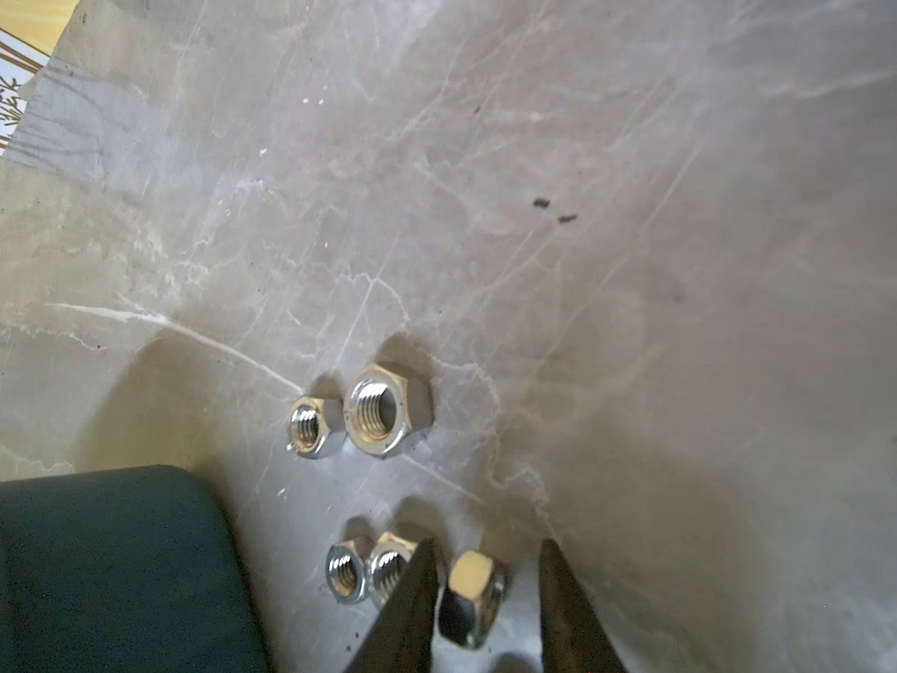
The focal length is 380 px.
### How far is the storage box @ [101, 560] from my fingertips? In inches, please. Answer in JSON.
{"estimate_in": 4.6}

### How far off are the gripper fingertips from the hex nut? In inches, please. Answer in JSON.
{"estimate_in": 0.3}

